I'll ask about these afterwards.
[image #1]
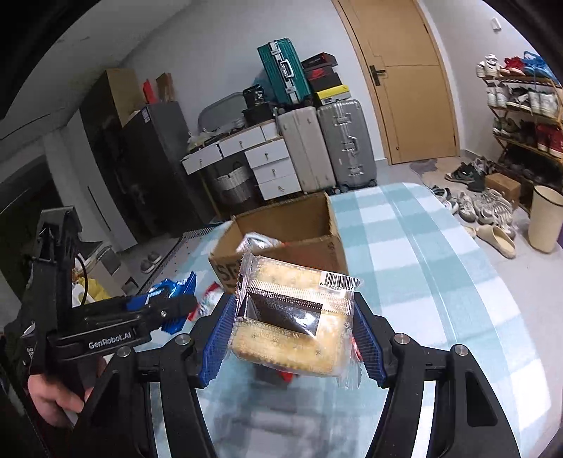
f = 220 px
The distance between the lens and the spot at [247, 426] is eighteen centimetres.
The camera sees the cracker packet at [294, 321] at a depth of ten centimetres.
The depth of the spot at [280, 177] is one hundred eighty-one centimetres.
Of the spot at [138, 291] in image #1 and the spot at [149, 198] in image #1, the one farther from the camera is the spot at [149, 198] in image #1.
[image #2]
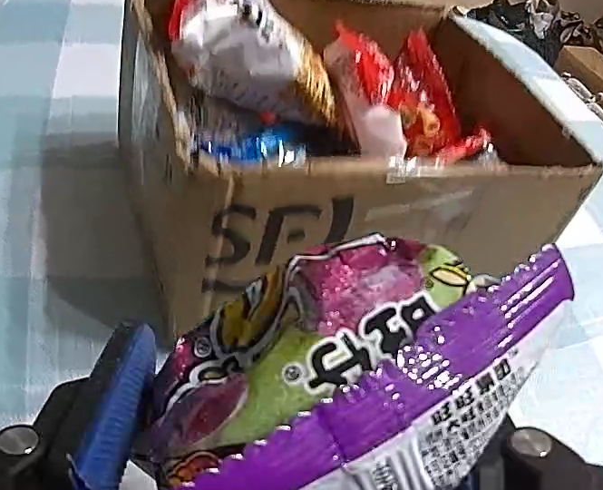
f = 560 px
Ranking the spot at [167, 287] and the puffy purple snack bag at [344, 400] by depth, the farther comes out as the spot at [167, 287].
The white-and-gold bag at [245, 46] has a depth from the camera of twenty-four centimetres.
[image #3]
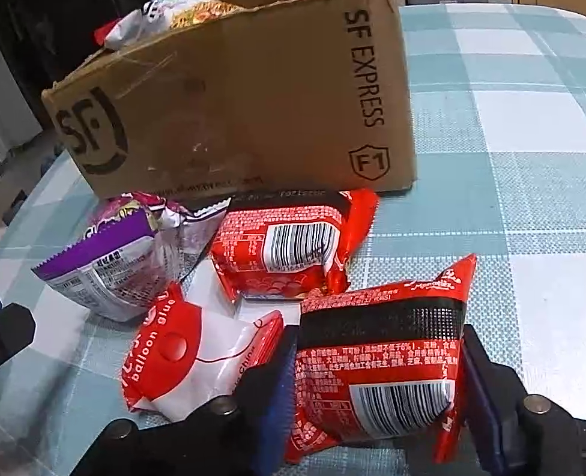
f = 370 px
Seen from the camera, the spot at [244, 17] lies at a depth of twelve centimetres.
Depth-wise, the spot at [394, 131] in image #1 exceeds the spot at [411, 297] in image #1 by one hundred fifty-seven centimetres.
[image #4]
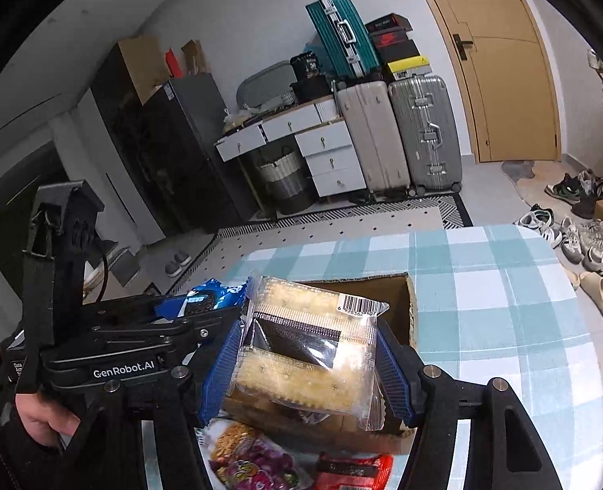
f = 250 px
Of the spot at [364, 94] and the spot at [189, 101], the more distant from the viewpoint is the spot at [189, 101].
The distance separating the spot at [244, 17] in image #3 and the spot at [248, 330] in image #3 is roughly twelve centimetres.
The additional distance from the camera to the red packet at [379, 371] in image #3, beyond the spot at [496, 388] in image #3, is two centimetres.
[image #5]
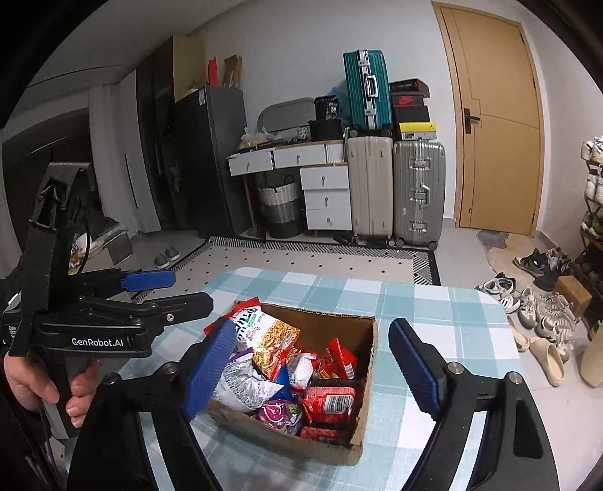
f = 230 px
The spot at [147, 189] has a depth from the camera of two hundred twenty-two centimetres.
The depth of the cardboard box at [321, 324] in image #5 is twenty-nine centimetres.
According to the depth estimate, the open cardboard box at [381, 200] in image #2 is twenty-one centimetres from the camera.
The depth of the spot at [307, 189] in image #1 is one hundred eighty-three centimetres.
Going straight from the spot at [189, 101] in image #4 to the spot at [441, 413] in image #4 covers two hundred eighteen centimetres.
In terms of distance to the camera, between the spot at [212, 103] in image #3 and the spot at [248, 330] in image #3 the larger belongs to the spot at [212, 103] in image #3.
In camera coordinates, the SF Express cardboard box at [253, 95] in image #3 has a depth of fifteen centimetres.
